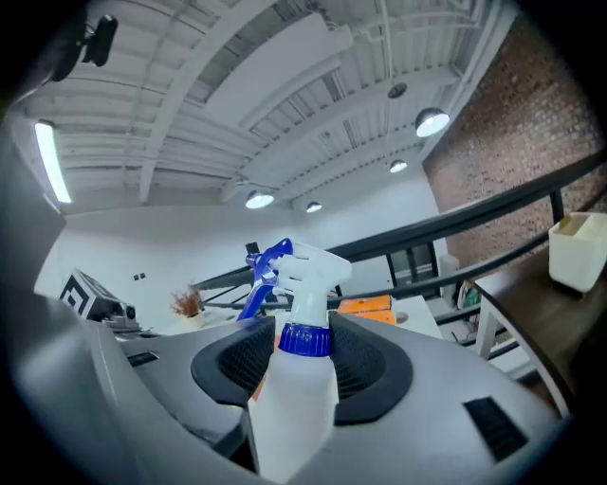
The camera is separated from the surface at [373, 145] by 354 cm.
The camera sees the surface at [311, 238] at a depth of 639 cm.
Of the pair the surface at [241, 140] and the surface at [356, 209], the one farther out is the surface at [356, 209].
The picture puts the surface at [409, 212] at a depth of 471 cm.
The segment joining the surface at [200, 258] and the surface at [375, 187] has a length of 623 cm.
